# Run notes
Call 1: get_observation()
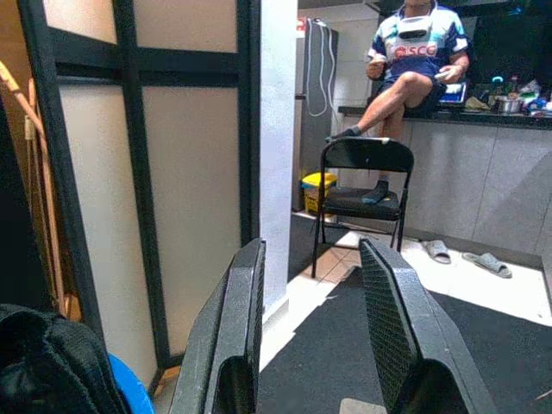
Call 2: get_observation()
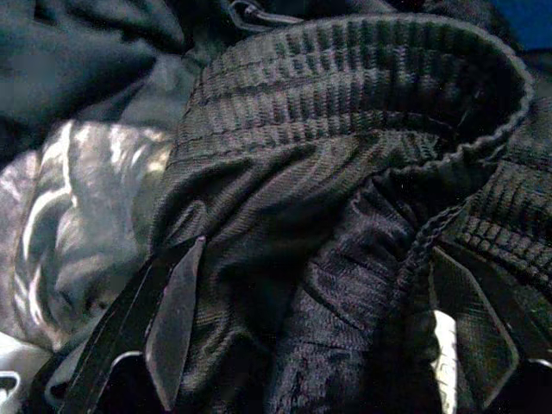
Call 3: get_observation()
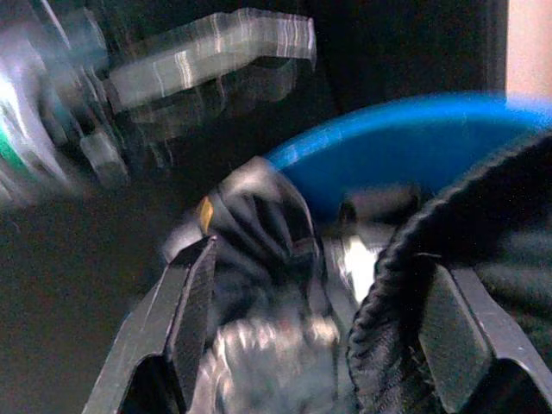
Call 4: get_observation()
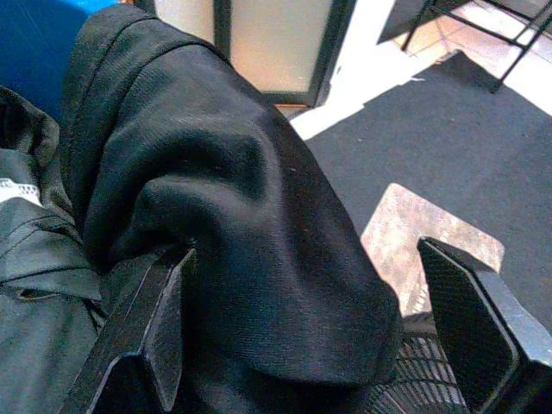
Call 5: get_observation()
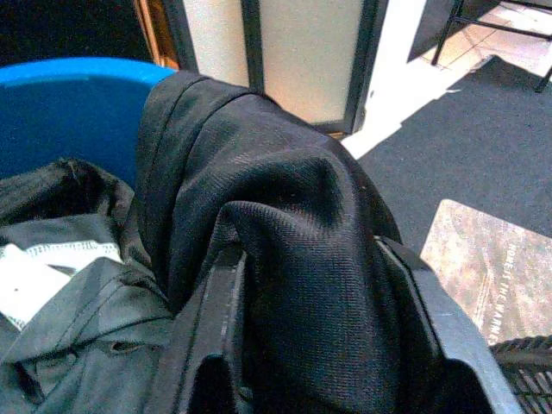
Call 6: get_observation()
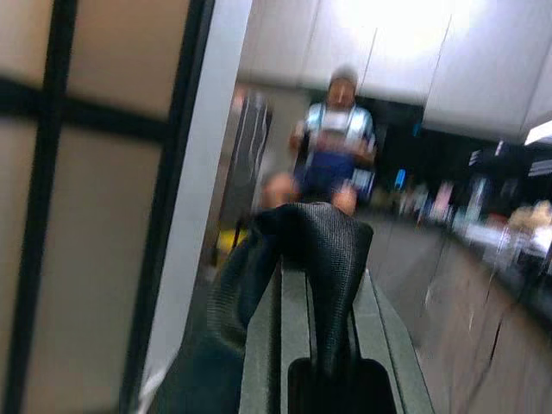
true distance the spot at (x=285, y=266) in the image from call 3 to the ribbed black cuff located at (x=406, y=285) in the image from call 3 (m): 0.18
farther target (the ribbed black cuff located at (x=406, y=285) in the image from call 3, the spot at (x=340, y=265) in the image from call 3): spot at (x=340, y=265) in the image from call 3
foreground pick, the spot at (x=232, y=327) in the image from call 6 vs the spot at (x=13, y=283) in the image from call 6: spot at (x=232, y=327) in the image from call 6
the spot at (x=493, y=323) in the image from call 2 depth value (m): 0.07
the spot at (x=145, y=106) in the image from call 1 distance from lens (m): 0.87
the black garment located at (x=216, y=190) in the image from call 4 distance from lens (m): 0.10
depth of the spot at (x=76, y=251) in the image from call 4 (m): 0.18
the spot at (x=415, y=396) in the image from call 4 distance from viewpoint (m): 0.31
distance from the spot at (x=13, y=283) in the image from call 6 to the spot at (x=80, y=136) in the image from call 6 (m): 0.38
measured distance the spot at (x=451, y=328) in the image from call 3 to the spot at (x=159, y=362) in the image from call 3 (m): 0.06
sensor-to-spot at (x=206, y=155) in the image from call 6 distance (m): 1.14
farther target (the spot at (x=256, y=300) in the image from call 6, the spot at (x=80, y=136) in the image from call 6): spot at (x=80, y=136) in the image from call 6
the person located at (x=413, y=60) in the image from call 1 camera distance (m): 1.73
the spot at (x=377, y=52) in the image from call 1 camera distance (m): 1.88
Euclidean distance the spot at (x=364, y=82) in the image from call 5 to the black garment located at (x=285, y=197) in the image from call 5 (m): 0.97
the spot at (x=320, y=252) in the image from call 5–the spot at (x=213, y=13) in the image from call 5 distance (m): 0.78
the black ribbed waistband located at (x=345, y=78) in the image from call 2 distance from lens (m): 0.09
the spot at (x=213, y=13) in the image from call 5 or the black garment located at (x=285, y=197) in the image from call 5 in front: black garment located at (x=285, y=197) in the image from call 5
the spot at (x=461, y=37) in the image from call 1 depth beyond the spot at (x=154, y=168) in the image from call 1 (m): 0.76
